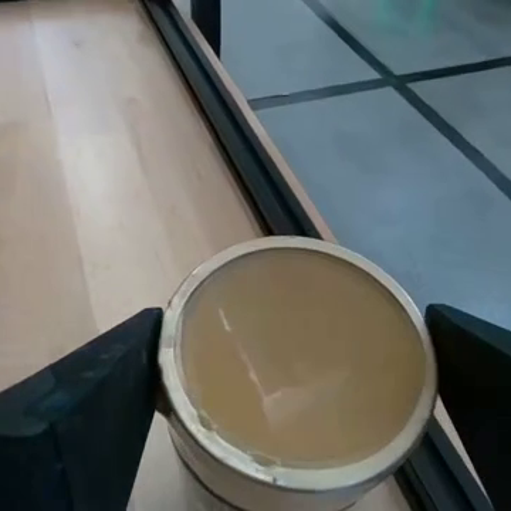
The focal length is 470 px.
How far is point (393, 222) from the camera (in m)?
1.430
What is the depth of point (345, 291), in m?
0.110
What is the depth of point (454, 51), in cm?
217.9
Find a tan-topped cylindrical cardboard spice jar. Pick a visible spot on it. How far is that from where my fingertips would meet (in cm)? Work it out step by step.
Where the fingertips would meet: pixel (292, 334), depth ~ 10.9 cm
Tan-topped cylindrical cardboard spice jar: pixel (293, 361), depth ~ 10.7 cm
Forward = object depth - fingertip depth = 10.7 - 10.9 = -0.2 cm
Right of the fingertips ~ 0.0 cm
Down from the fingertips ~ 0.6 cm
Total distance = sqrt(forward**2 + right**2 + down**2) = sqrt((-0.2)**2 + 0.0**2 + 0.6**2) = 0.6 cm
